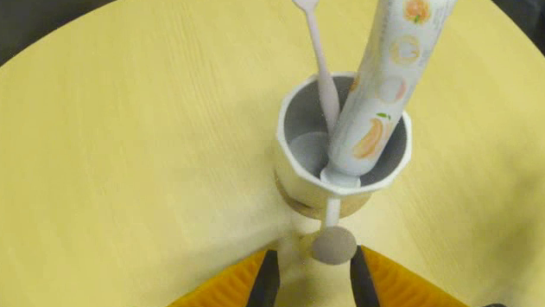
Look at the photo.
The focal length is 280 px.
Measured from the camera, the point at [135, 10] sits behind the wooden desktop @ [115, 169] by 8.7 centimeters.
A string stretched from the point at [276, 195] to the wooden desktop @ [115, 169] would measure 18.1 centimeters.
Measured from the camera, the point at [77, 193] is 26.0 centimeters away.
